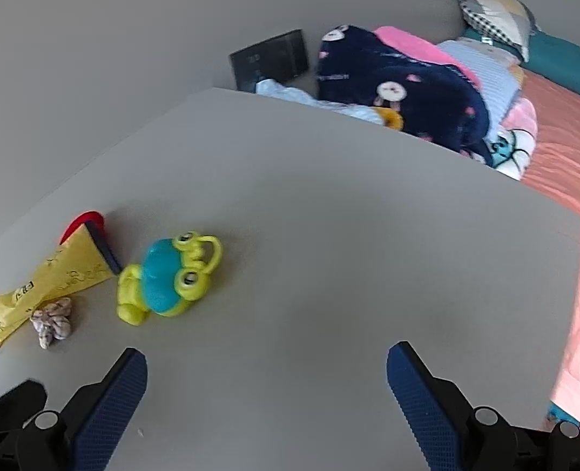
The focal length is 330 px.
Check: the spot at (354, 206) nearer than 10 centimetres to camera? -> No
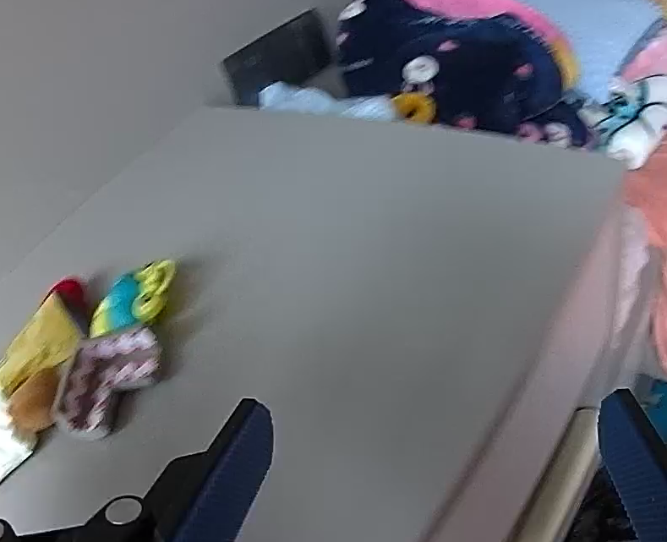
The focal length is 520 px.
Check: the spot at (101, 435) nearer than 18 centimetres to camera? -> No
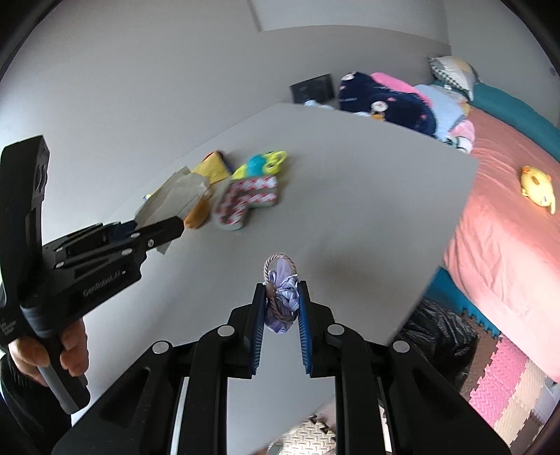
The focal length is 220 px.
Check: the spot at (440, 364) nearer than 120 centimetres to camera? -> Yes
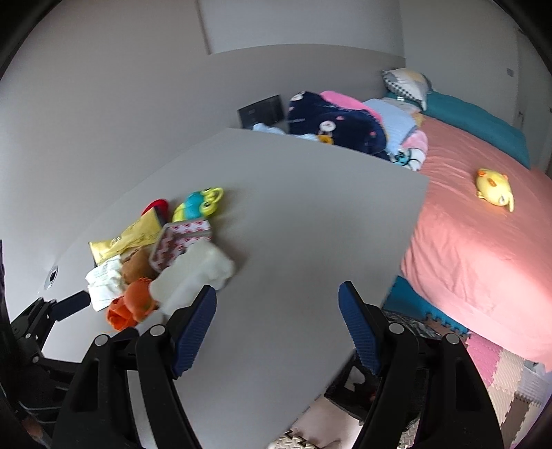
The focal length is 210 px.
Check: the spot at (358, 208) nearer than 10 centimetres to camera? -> No
